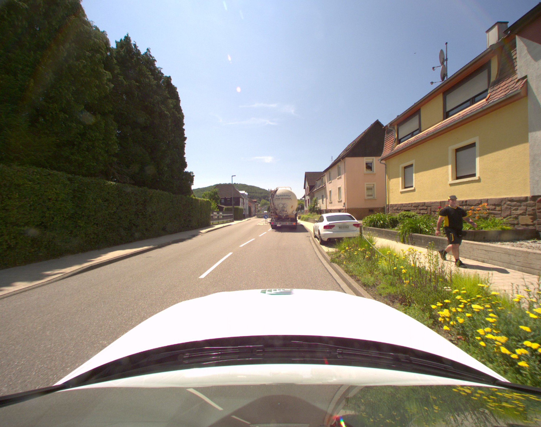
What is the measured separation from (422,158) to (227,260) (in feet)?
37.8

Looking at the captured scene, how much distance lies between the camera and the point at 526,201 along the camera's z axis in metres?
6.54

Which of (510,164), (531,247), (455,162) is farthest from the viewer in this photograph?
(455,162)

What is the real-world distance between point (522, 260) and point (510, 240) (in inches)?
102

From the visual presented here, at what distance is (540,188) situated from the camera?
6.17m

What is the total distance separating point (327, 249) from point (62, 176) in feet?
30.9

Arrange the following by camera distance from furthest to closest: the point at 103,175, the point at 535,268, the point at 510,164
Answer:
the point at 103,175
the point at 510,164
the point at 535,268

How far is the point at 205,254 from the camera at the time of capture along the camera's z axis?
24.7 ft

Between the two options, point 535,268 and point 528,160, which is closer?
point 535,268

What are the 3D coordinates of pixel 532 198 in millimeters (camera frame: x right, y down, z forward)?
(8142, -431, 6375)

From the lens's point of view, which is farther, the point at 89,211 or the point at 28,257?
the point at 89,211

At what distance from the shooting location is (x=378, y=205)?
22.6 metres

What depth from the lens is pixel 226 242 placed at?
416 inches

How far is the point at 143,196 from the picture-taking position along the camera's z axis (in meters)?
10.8

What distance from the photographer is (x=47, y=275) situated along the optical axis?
4.88 meters

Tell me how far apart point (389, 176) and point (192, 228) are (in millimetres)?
16051

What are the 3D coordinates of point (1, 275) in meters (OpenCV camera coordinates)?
(-6.53, 1.49, 4.84)

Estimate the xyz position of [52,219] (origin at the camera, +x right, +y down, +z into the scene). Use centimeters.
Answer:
(-692, 22, 631)

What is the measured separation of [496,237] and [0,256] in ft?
45.9

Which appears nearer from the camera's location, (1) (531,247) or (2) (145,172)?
(1) (531,247)

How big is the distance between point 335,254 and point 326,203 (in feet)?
83.7

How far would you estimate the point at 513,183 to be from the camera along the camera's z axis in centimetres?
692

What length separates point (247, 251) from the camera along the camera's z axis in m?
8.05
